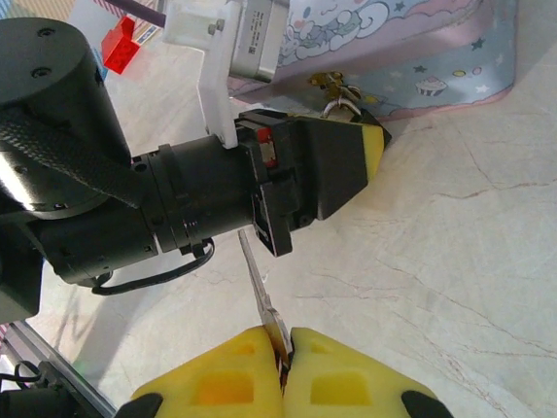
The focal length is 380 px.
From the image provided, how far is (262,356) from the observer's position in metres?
0.076

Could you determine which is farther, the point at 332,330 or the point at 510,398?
the point at 332,330

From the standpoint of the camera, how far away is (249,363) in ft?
0.242

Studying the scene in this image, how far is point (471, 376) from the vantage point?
0.188m

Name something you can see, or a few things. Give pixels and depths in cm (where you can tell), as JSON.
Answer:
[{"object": "padlock", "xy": [340, 94], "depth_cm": 22.3}, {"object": "tin", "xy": [425, 31], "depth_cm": 17.2}, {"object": "key", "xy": [258, 284]}]

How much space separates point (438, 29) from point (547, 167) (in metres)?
0.091

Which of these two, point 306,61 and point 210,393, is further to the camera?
point 306,61

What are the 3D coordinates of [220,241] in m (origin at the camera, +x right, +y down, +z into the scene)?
(-0.053, 0.029, 0.346)

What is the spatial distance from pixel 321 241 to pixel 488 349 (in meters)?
0.121

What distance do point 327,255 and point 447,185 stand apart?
9.0 cm

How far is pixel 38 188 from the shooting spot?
0.456ft

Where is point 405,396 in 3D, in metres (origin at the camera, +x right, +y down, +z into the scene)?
(0.021, 0.031, 0.062)

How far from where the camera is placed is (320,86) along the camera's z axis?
0.738 feet

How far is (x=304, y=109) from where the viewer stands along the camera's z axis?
256 millimetres

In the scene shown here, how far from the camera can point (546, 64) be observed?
206 millimetres

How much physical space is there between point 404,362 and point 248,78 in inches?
6.86

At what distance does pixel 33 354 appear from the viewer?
0.560 metres

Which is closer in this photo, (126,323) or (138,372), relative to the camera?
(138,372)
